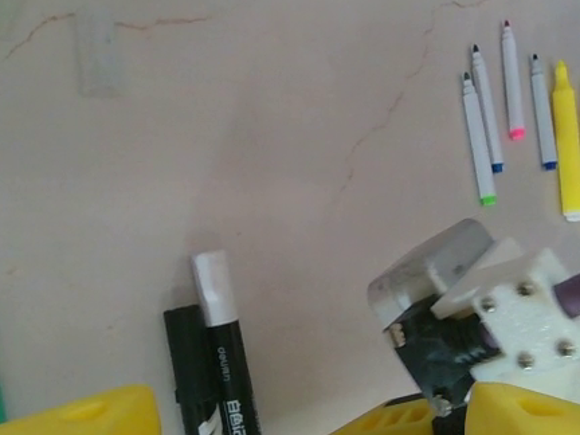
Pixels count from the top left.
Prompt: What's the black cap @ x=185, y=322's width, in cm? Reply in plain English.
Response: The width of the black cap @ x=185, y=322 is 1.4 cm.

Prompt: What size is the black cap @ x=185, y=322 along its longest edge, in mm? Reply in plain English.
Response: The real-world length of the black cap @ x=185, y=322 comes to approximately 39 mm.

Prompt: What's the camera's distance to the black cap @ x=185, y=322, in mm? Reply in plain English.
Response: From the lens, the black cap @ x=185, y=322 is about 215 mm away.

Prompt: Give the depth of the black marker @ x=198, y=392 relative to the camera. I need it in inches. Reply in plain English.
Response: The z-distance from the camera to the black marker @ x=198, y=392 is 8.3 in.

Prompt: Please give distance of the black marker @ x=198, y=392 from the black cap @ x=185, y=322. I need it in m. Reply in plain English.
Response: Measured in 3D, the distance from the black marker @ x=198, y=392 to the black cap @ x=185, y=322 is 0.028 m.

